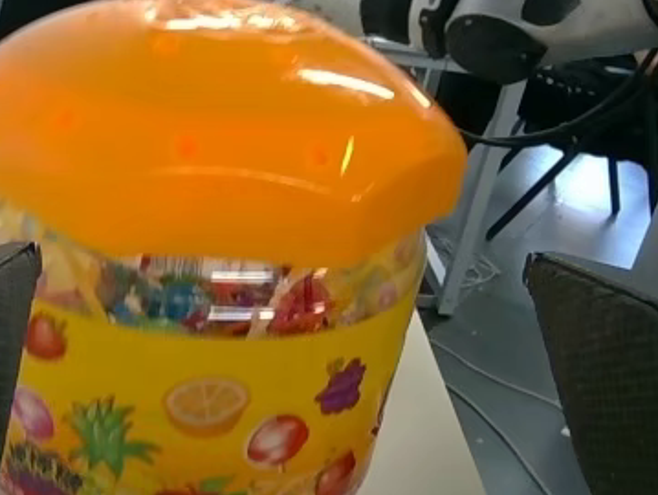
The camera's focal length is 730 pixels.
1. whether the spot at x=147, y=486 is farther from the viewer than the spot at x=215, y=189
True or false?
true
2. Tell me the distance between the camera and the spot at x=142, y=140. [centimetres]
14.1
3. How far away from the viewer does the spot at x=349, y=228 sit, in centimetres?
15.2
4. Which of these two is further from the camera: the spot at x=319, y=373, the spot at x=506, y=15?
spot at x=506, y=15
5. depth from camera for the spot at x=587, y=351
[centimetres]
9.2
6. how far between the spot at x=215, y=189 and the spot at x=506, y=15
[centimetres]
33.6
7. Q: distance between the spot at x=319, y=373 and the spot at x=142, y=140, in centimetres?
6.5
